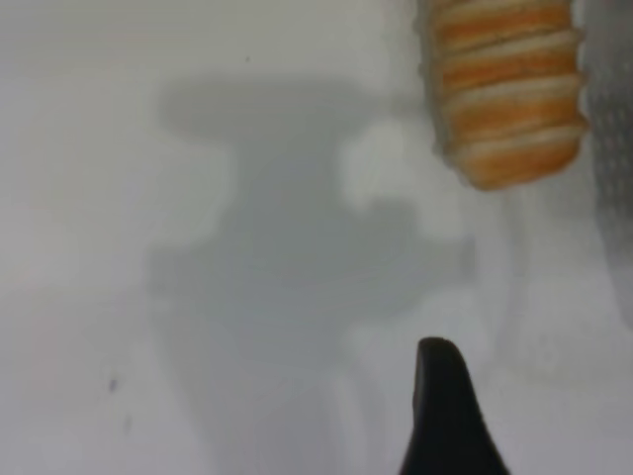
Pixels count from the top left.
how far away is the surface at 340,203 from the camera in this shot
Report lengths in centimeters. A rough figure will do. I'd estimate 30 centimetres.
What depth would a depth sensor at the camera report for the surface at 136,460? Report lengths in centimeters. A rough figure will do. 31 centimetres, roughly.
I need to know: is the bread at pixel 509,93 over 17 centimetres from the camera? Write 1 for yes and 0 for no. 1
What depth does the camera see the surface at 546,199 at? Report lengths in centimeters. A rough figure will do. The surface at 546,199 sits about 30 centimetres away.
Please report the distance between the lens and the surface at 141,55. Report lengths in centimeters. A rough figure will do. 28 centimetres.
